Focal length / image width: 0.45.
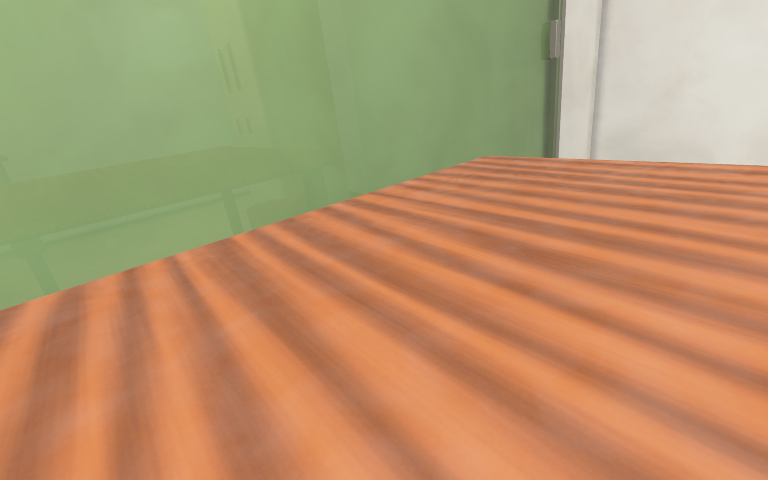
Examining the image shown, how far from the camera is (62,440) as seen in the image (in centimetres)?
18.0

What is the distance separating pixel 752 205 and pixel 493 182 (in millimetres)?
280

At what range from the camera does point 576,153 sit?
5.963 ft

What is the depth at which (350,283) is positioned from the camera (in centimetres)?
29.8

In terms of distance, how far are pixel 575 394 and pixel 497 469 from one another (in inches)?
2.19

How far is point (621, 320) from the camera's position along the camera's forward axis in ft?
0.692

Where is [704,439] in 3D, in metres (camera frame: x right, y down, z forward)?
(0.125, 0.078, 0.139)

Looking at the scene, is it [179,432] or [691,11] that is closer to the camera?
[179,432]

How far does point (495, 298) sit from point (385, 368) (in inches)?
3.82

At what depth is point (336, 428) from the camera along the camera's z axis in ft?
0.544

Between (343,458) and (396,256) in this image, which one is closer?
(343,458)

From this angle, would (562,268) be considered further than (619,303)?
Yes

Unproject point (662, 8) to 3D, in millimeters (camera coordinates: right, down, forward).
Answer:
(1178, -979, 1516)

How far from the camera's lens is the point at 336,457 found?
0.152 metres

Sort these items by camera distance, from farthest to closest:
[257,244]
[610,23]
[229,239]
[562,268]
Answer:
[610,23] > [229,239] > [257,244] > [562,268]

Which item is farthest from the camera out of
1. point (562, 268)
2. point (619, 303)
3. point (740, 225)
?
point (740, 225)

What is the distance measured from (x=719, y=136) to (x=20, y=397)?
214.9cm

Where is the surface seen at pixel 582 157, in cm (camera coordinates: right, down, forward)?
(103.6, -43.1, 187.0)

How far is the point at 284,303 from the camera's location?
0.281 m

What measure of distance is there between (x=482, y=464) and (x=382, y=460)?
0.040 metres

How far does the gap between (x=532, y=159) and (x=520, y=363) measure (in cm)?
55.9

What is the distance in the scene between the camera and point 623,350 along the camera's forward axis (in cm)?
18.8

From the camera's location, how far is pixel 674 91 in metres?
1.573
